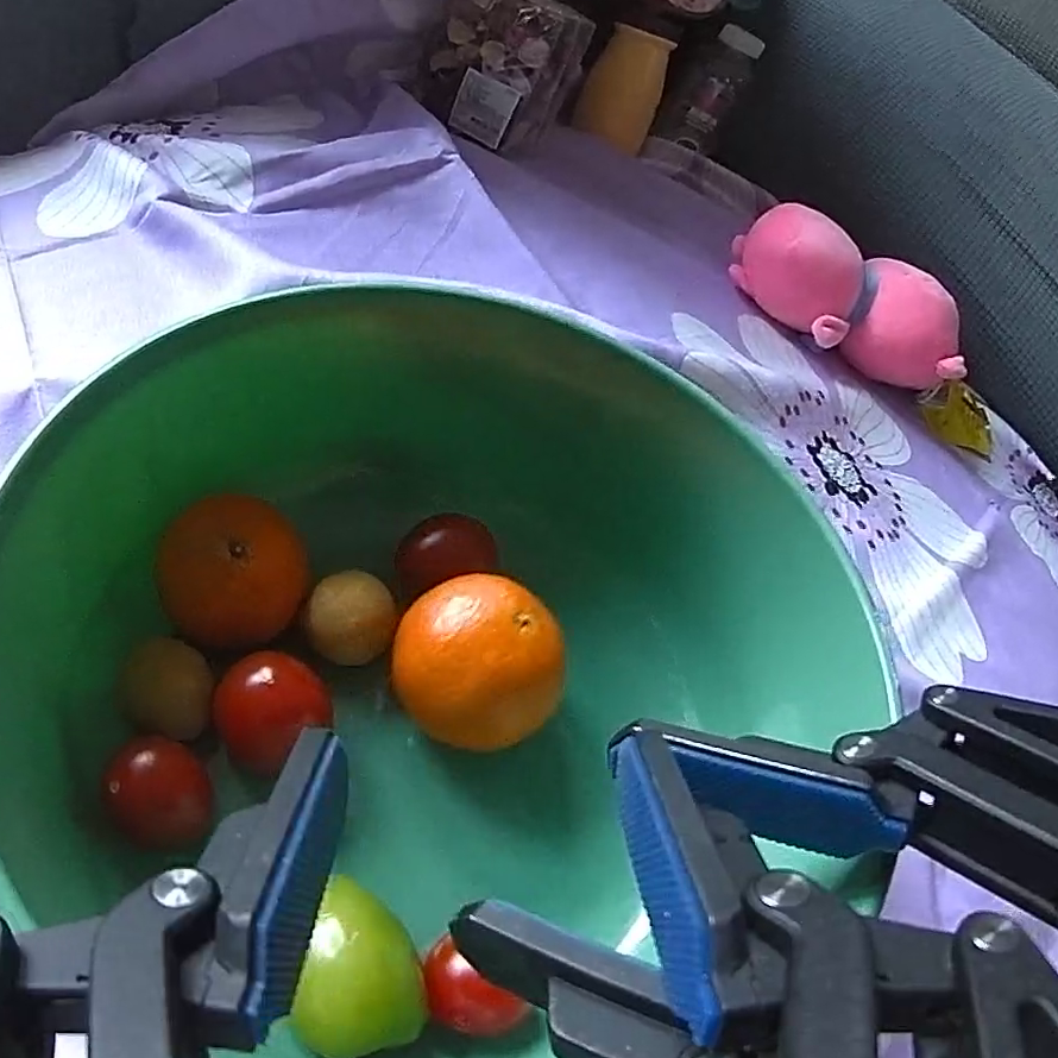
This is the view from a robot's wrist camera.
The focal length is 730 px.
- Could you tell me the width of the big orange seen at (478, 660) in centimeters? Round it. Leave out the unit.
= 4
- Identify whichever of the big orange seen at (478, 660) and the green pear seen at (359, 965) lies farther from the camera.
= big orange
- Give me the direct distance from the green bowl seen at (726, 454) to the green pear seen at (359, 965). Use centimeters. Round it. Leave out the unit.
= 16
